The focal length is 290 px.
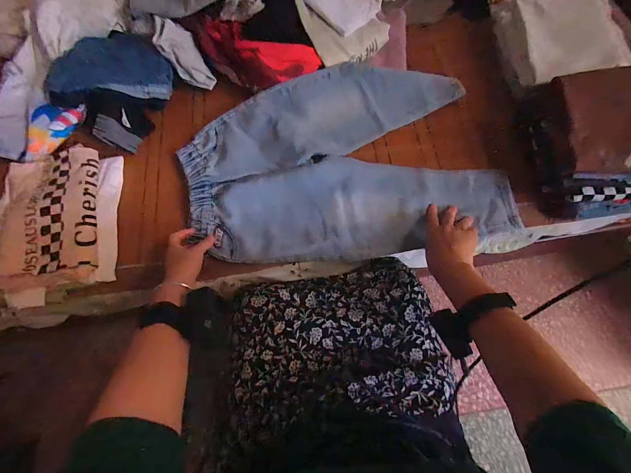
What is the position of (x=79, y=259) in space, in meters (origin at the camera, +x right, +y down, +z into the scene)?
(-0.426, 0.041, 0.526)

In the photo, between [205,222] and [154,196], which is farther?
[154,196]

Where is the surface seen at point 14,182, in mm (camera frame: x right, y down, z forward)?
(-628, -112, 611)

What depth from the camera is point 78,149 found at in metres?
0.616

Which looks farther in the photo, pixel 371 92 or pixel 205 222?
pixel 371 92

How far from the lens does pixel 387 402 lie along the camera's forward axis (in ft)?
1.462

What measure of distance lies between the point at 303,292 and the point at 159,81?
1.887 ft

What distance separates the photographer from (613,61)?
1.892ft

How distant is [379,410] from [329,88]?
0.650m

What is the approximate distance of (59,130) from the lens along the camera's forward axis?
2.155 feet

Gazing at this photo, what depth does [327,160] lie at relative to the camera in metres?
0.609

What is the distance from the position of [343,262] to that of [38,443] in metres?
0.796

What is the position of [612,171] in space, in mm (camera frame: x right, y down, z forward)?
(492, -108, 480)

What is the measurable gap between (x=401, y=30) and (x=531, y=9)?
27.5 cm

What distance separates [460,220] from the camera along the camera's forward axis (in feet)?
1.802

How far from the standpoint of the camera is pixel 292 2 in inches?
24.42

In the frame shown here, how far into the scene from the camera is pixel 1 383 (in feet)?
2.200

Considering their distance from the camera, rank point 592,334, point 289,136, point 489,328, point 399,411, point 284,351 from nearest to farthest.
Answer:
point 489,328, point 399,411, point 284,351, point 289,136, point 592,334

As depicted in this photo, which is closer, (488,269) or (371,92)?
(371,92)

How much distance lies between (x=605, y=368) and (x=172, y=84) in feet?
4.476

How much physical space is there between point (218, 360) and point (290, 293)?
0.196 metres

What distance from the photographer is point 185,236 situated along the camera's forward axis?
54.0 centimetres

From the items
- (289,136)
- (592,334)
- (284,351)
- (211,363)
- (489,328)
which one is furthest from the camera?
(592,334)
